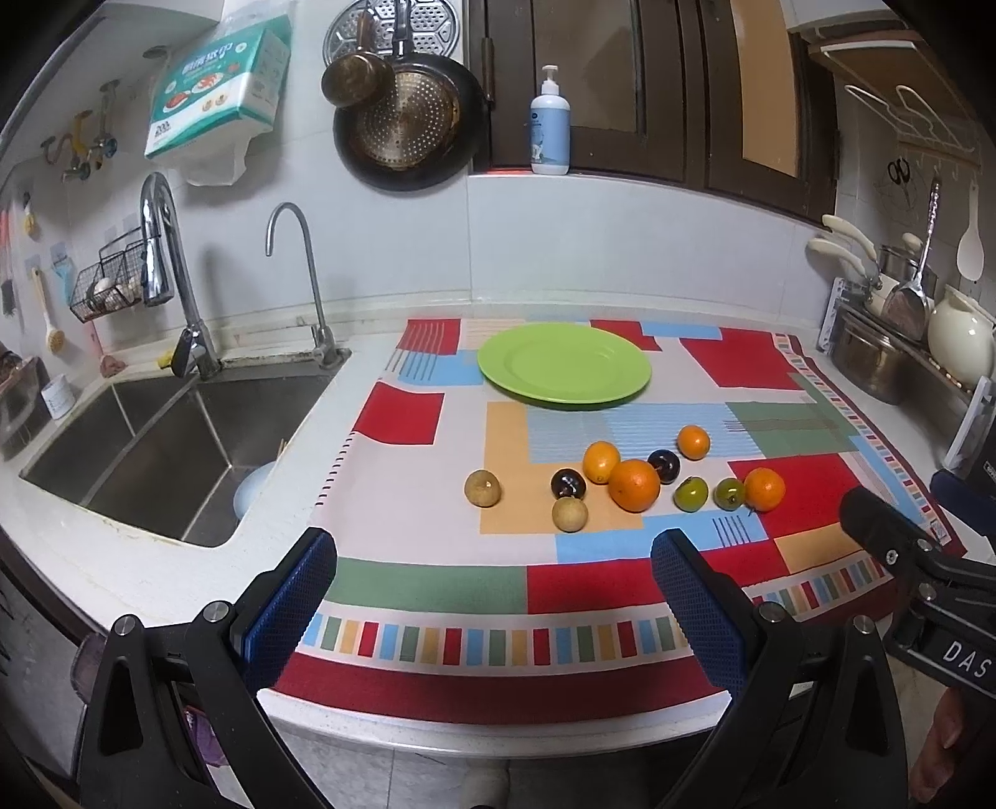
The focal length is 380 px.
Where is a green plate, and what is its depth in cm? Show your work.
Position in the image: (565, 363)
Opposite edges: (478, 359), (650, 367)
Size in pixels = √((650 - 478)² + (367 - 359)²) = 172 px
True size ≈ 21.7 cm
Distance from the camera = focal length × true size / size in pixels = 380 × 21.7 / 172 = 47.9 cm
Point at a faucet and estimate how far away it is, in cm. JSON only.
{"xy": [327, 355], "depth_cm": 54.4}
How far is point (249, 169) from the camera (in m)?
0.438
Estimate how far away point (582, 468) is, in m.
0.311
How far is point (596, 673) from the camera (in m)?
0.182
